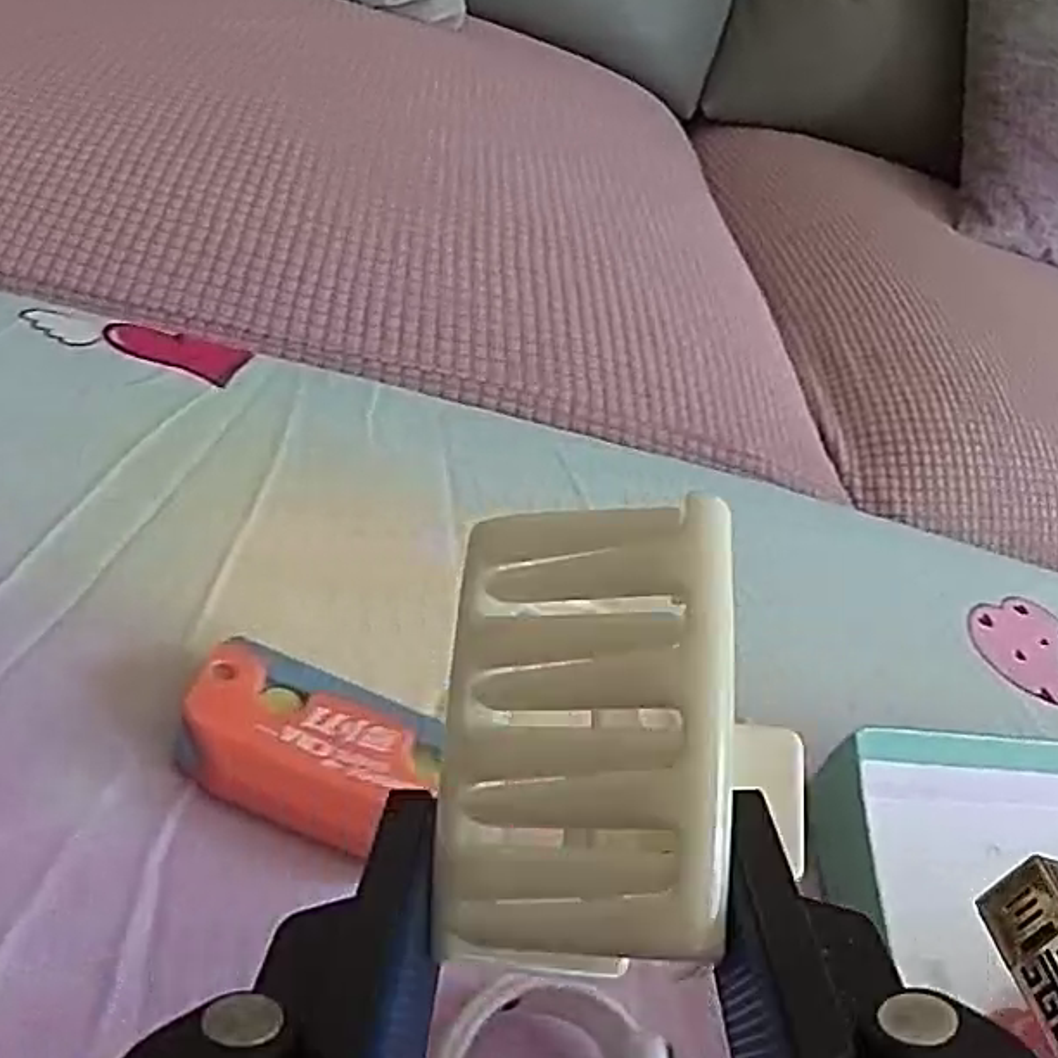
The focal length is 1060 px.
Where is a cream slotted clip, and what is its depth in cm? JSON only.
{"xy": [583, 816], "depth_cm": 10.2}
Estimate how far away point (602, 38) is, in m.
0.82
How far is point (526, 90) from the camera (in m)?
0.66
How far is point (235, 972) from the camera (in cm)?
20.3
